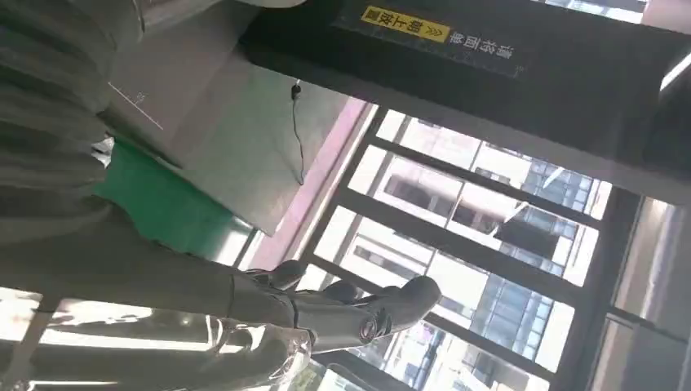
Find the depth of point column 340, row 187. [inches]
Measured from the camera, point column 340, row 187 is 128.8 in away.

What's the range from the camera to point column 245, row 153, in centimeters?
The distance from the camera to point column 245, row 153 is 53.2 cm.

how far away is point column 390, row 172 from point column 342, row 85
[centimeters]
The distance from point column 342, row 85 to point column 390, row 172 is 293.4 cm.

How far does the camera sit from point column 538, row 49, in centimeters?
Seen from the camera, point column 538, row 49 lies at a depth of 32.6 cm.

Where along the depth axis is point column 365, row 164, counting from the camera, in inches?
Measured from the camera, point column 365, row 164 is 131.6 in away.

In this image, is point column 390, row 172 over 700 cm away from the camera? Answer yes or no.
No

